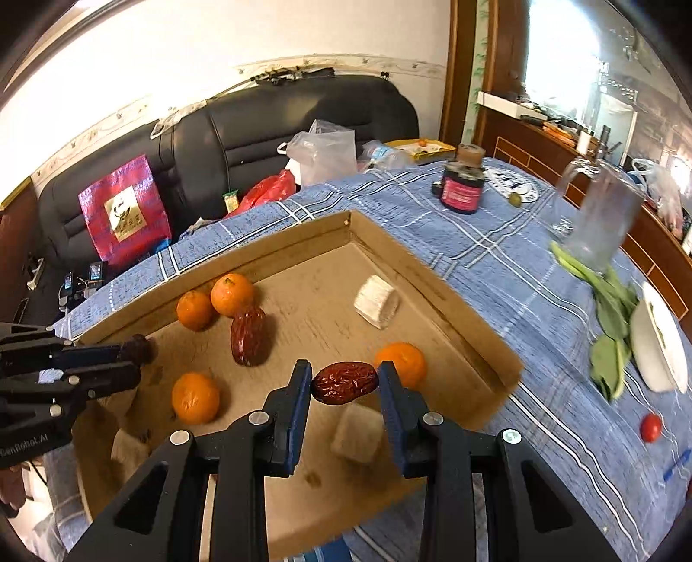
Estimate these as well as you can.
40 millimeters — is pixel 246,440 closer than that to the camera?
no

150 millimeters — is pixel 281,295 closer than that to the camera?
no

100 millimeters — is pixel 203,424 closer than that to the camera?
no

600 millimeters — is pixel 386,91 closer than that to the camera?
no

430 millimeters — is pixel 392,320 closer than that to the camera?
yes

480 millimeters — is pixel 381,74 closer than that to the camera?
no

